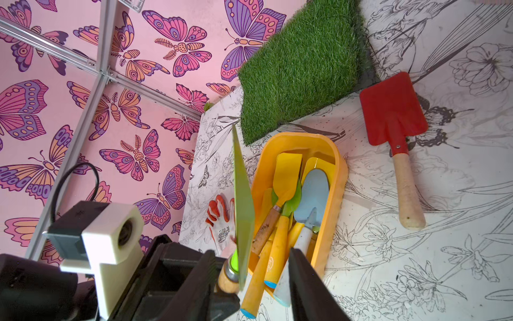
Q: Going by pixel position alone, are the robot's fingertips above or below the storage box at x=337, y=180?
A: below
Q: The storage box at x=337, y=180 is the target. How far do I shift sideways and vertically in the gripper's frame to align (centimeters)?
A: right 11.7 cm, then down 5.1 cm
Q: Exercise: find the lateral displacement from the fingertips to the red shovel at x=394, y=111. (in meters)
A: right 0.205 m
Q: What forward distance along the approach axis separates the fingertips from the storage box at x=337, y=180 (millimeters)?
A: 148 mm
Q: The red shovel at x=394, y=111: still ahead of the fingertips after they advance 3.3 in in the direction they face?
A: yes
